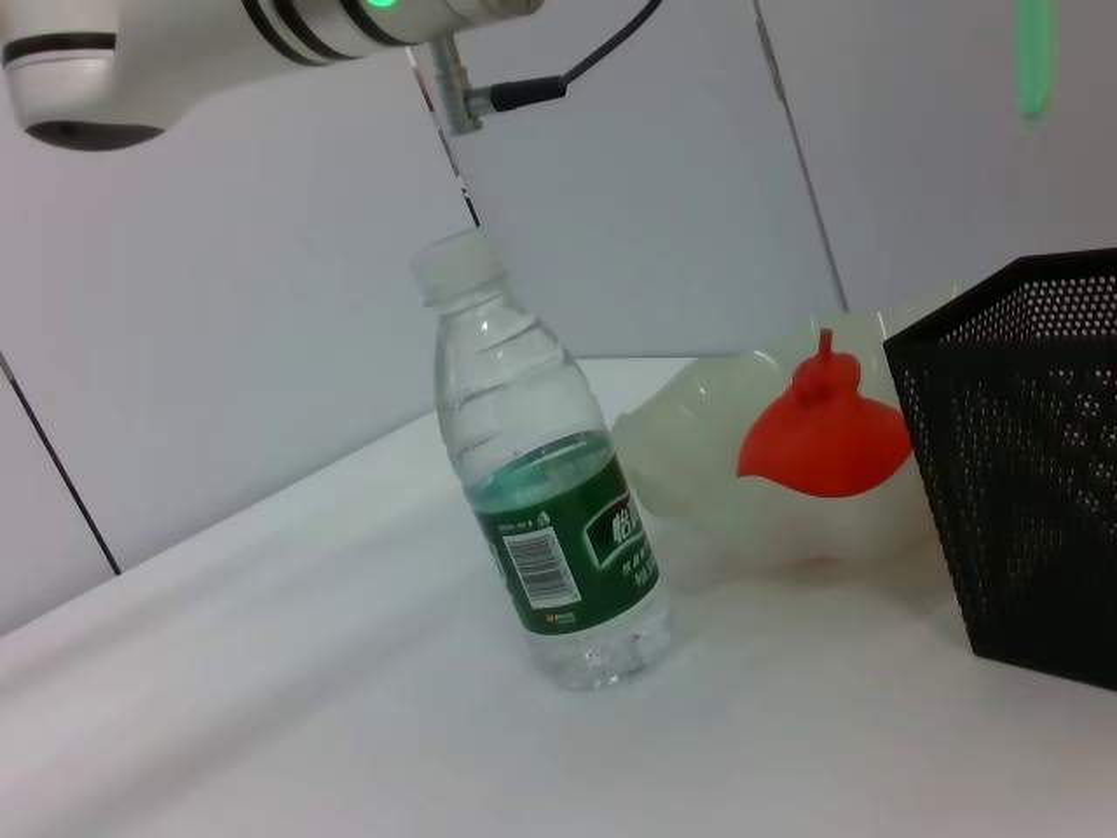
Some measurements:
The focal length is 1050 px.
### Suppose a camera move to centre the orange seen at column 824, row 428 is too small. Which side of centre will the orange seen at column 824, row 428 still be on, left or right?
right

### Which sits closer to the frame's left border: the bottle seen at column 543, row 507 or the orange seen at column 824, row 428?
the bottle

